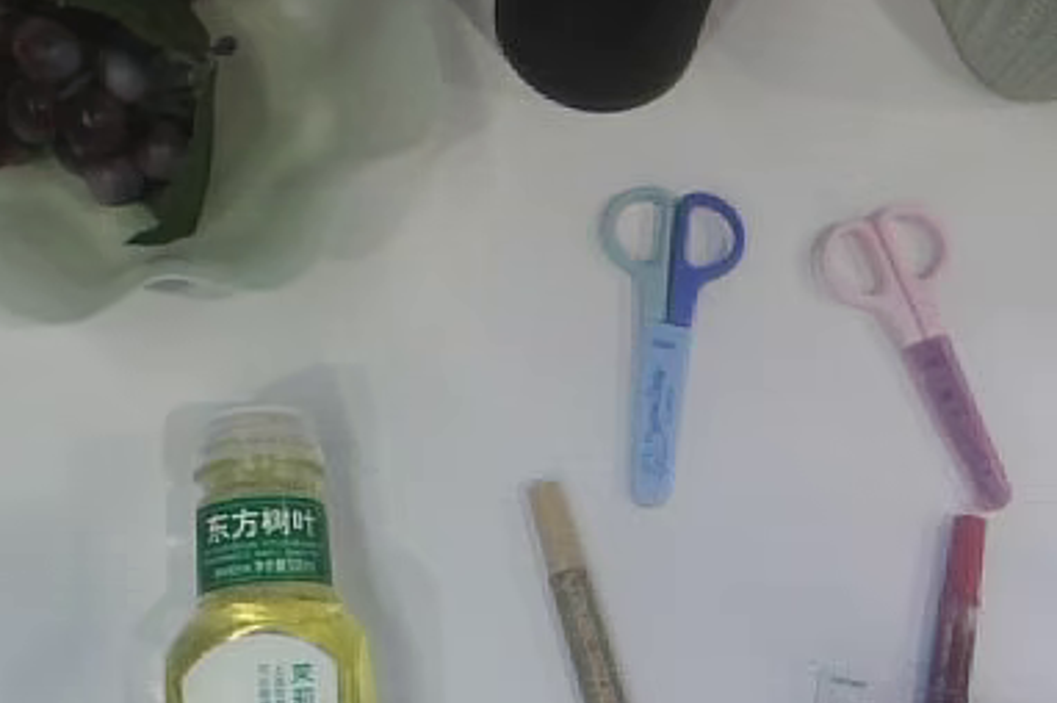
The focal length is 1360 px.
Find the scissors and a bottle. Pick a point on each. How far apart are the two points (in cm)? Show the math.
Scissors: pixel (671, 286), depth ≈ 49.8 cm
Bottle: pixel (269, 665), depth ≈ 39.4 cm
Difference across the image ≈ 17.7 cm
Depth difference = 49.8 − 39.4 = 10.4 cm
Straight-line distance = √(difference across the image² + depth difference²) = √(17.7² + 10.4²) = 20.5 cm
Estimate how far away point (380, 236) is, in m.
0.495
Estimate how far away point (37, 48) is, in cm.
41.0
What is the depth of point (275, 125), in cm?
49.5
